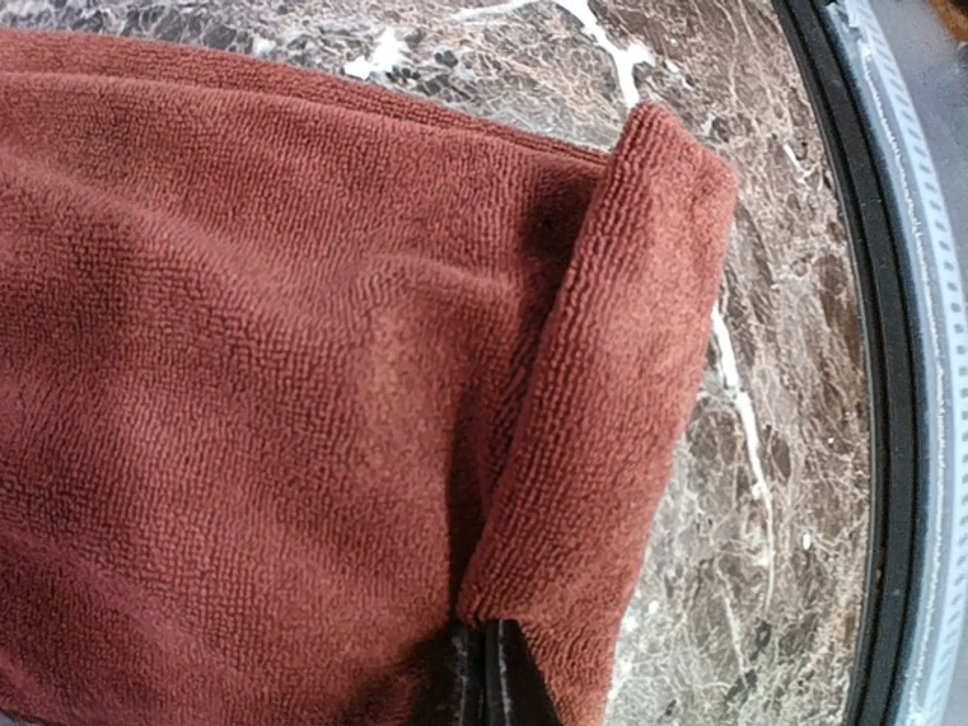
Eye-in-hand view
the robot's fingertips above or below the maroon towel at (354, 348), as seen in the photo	below
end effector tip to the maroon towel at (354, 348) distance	6.1cm
